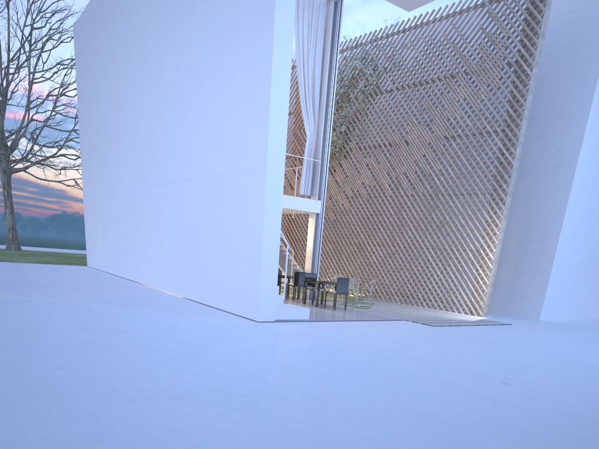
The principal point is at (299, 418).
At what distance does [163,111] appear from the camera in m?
6.08

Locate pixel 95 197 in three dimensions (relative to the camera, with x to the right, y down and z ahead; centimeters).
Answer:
(-396, -428, 933)

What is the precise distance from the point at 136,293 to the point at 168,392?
14.7 feet

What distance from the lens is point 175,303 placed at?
222 inches

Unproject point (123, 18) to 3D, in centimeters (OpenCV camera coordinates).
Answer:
(-250, -569, 685)

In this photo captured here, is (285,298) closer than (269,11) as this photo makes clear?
No

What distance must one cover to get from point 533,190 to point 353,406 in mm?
6772

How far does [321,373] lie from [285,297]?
4.65m

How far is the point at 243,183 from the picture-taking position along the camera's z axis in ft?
15.3

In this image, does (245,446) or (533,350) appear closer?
(245,446)

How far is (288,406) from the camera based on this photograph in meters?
2.30

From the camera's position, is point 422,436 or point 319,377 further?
point 319,377

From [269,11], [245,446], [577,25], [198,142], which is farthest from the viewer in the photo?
[577,25]

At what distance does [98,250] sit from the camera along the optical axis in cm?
961

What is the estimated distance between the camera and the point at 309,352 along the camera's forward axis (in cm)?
357

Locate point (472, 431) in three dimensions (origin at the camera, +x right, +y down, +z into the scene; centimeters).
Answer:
(78, 6, 217)

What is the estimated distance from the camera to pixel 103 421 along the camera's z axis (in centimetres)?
191

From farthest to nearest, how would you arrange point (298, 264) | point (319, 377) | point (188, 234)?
point (298, 264), point (188, 234), point (319, 377)

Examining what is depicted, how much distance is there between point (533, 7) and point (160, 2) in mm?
4605

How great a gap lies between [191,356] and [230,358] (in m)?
0.25

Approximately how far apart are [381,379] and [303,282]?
14.5 feet

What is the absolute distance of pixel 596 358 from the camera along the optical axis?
437cm

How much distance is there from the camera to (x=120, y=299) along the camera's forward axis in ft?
18.5
